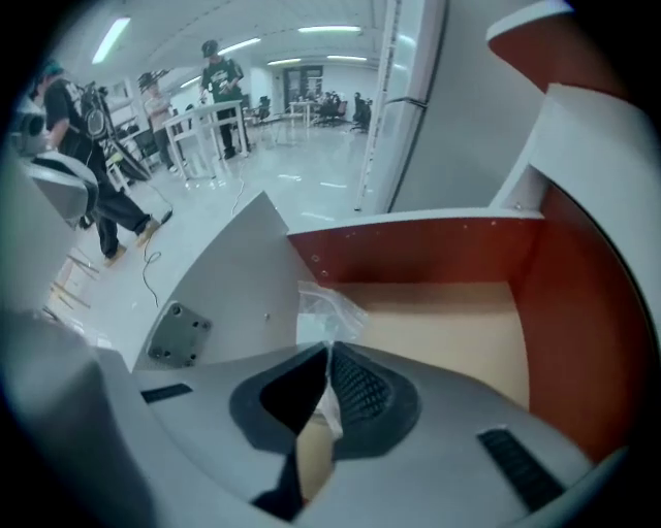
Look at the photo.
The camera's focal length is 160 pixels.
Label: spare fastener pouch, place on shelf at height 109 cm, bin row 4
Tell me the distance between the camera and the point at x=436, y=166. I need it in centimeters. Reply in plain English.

Depth: 33.0 cm.

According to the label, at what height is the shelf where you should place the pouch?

109 cm

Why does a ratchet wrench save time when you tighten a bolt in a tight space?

It turns the bolt in one direction and swings back freely, so you don't have to lift it off and reset it after each stroke.

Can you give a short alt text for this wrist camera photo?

Gripper over a compartment in a bright room

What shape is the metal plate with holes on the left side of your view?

It is roughly rectangular, with rounded corners.

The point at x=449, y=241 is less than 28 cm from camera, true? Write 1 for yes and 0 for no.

1

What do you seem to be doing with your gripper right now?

You can't be sure from one photo, but I seem to be picking up or putting down something at the compartment in front of me.

